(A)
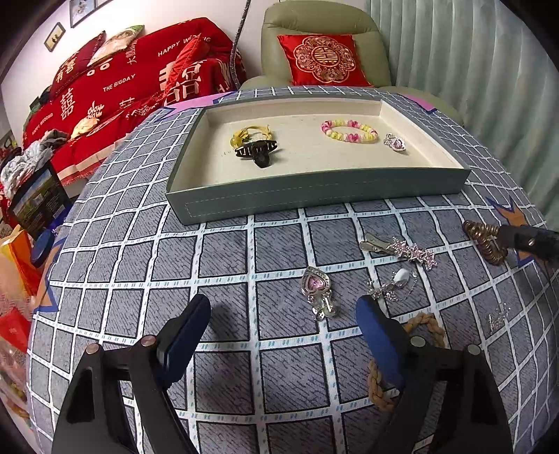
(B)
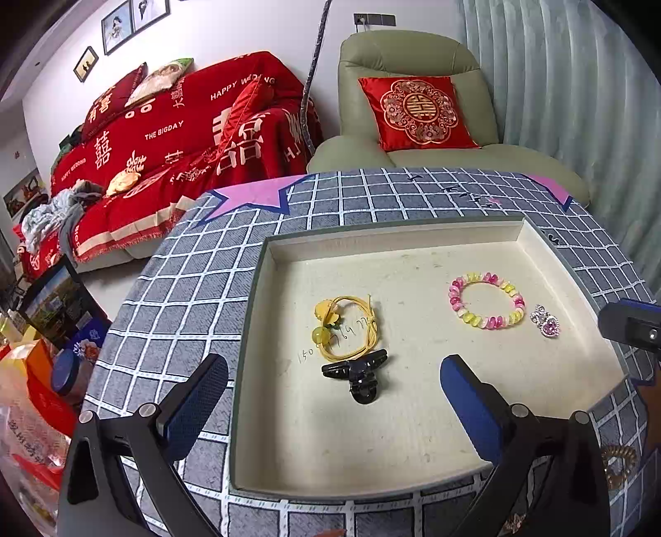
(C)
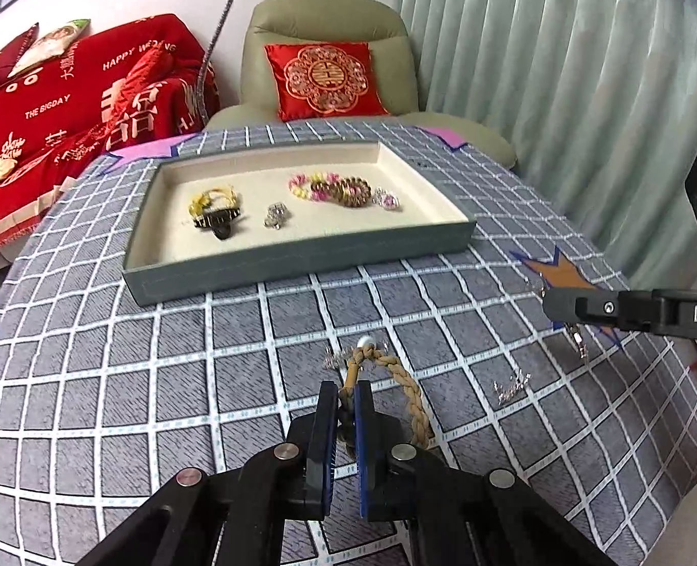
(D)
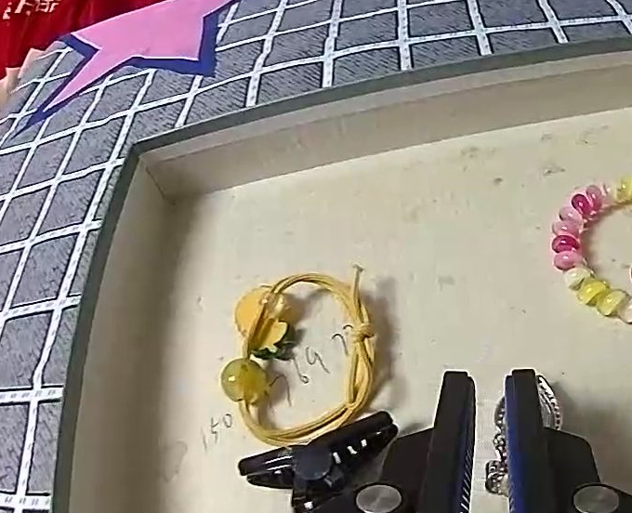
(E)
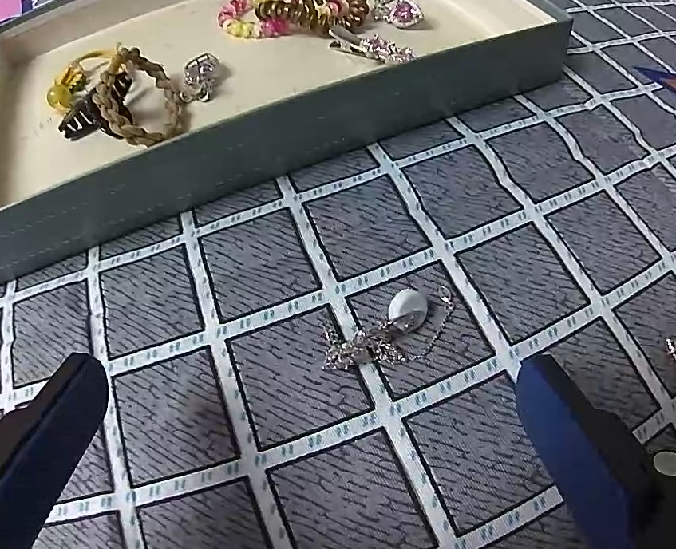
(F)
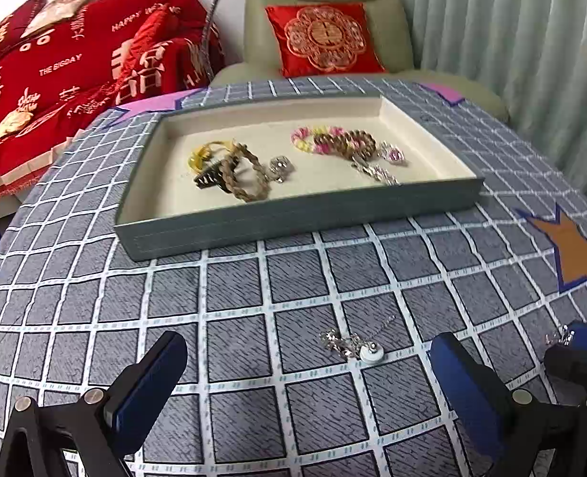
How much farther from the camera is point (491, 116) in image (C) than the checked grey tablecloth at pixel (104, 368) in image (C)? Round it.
roughly 86 centimeters
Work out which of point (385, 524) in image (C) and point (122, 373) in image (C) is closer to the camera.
point (385, 524) in image (C)
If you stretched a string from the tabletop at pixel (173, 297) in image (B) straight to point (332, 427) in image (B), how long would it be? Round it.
roughly 21 centimeters
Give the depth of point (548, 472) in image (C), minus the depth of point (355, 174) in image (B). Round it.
-27 centimeters
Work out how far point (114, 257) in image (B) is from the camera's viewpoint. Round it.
roughly 100 centimeters
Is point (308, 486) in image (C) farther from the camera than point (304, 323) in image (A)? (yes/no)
no
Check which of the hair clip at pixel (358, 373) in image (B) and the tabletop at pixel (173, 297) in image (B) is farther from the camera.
the tabletop
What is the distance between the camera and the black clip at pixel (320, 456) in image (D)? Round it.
roughly 14 centimeters
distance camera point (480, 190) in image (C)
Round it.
roughly 41 centimeters
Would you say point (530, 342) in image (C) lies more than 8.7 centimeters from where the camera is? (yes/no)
yes
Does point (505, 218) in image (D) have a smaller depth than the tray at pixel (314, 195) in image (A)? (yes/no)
no
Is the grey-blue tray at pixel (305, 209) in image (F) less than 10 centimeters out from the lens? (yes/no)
no
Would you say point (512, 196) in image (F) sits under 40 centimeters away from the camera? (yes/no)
yes
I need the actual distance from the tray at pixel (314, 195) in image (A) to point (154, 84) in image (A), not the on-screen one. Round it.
roughly 156 centimeters
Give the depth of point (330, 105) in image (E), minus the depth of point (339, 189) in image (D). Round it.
-5 centimeters
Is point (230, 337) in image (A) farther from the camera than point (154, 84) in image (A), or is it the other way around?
point (154, 84) in image (A)
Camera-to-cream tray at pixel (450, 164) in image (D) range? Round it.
roughly 21 centimeters
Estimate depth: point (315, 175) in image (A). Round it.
roughly 14 centimeters
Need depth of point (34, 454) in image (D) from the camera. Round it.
roughly 19 centimeters
